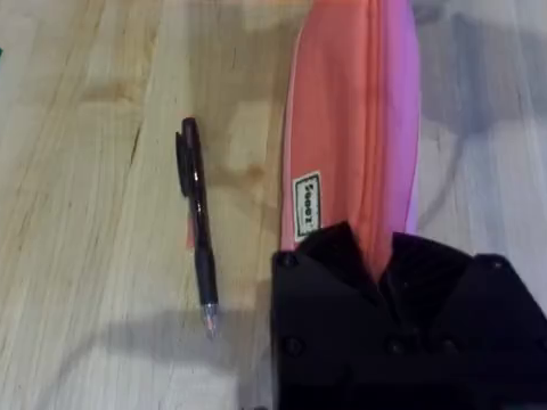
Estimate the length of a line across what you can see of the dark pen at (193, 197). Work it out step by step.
Real size ≈ 14.0 cm
Edge pixels: (184, 119), (210, 330)
Size in the image = √((210 − 184)² + (330 − 119)²) = 213 px
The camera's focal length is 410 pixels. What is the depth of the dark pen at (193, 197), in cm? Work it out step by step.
Distance = focal length × real size / size in the image = 410 × 14.0 / 213 = 26.9 cm
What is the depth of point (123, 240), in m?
0.263
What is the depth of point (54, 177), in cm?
27.7
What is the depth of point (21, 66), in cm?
30.7
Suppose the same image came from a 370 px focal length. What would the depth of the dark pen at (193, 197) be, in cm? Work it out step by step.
Distance = focal length × real size / size in the image = 370 × 14.0 / 213 = 24.3 cm
